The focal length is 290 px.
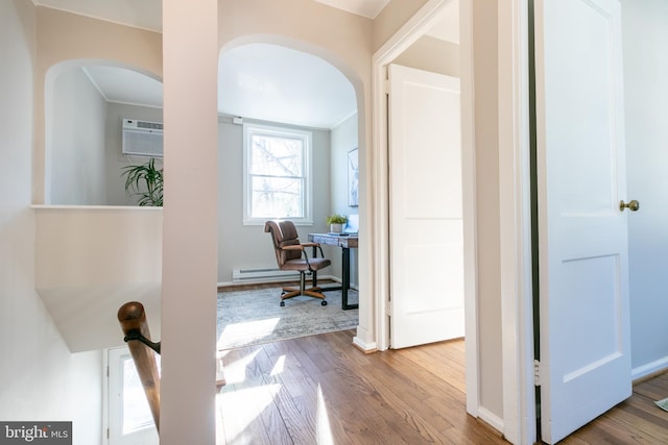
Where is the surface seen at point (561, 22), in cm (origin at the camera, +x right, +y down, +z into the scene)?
(91, -80, 117)

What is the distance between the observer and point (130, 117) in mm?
3676

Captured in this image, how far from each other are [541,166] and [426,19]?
3.56ft

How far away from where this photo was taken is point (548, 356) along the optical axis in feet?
3.63

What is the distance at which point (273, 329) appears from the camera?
245cm

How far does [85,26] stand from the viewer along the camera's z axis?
5.54 ft

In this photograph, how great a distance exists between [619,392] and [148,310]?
2.73m

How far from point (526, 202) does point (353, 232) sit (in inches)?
106

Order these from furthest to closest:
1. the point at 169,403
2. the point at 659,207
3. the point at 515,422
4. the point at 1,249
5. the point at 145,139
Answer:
the point at 145,139 > the point at 659,207 > the point at 1,249 > the point at 515,422 > the point at 169,403

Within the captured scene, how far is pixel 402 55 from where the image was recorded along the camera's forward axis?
7.04 ft

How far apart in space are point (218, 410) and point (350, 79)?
219cm

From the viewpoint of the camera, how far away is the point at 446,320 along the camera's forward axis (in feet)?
7.18

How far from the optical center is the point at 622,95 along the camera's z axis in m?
1.41

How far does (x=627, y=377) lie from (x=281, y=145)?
4337 mm

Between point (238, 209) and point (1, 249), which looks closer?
point (1, 249)

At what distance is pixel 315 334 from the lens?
7.72ft

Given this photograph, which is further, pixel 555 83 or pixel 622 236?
pixel 622 236

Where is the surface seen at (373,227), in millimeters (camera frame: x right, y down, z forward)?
(279, 37, 2070)

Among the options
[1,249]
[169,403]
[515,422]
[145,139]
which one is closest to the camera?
[169,403]

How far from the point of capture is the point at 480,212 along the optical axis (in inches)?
50.8

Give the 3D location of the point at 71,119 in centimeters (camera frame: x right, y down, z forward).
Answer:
(-224, -88, 248)

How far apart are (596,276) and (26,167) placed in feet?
9.38
